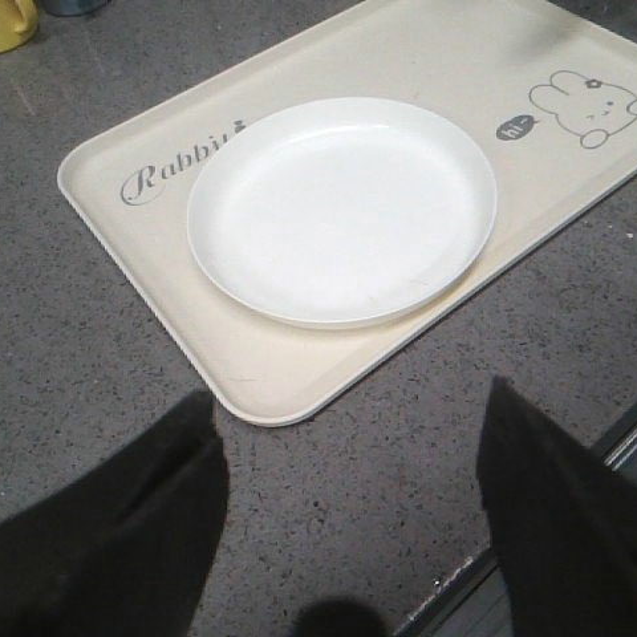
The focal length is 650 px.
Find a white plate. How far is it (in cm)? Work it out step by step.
Location: (344, 209)
Edge pixels: (189, 212), (495, 212)
Span in pixels = 495 - 189 = 306 px
Physical span ~ 18.1 cm
Depth = focal length * physical span / span in pixels = 650 * 18.1 / 306 = 38.4 cm
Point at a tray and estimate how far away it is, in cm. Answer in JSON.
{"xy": [571, 106], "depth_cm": 44.2}
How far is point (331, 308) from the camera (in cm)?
35.5
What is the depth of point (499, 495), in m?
0.110
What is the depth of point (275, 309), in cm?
35.4
